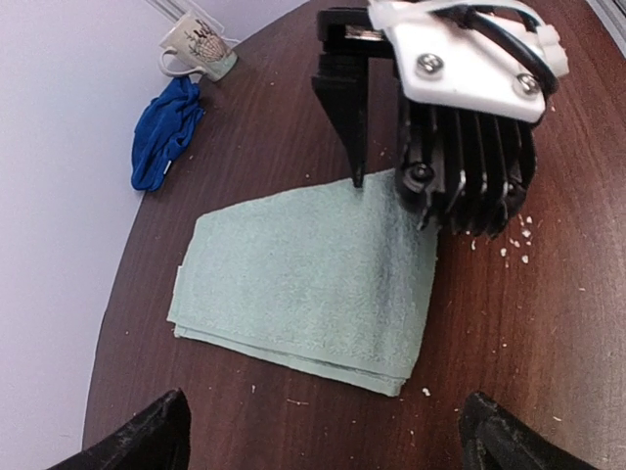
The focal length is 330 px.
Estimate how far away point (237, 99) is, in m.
0.463
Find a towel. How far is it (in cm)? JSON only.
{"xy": [307, 279], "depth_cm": 21.8}
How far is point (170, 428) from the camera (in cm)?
8.0
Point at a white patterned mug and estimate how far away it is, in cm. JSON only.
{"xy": [192, 41], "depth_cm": 48.5}
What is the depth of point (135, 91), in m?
0.541
